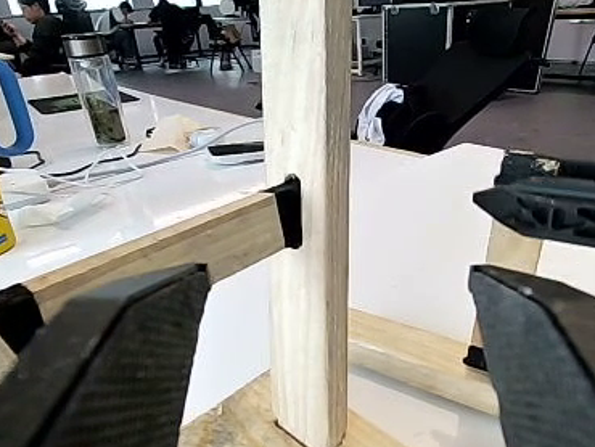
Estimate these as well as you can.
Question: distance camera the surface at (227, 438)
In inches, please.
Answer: 9

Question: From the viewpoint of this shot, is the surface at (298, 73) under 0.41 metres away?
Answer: Yes

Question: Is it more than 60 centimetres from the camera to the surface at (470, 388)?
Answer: No

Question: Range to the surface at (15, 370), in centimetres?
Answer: 6

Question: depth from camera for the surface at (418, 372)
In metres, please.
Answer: 0.27

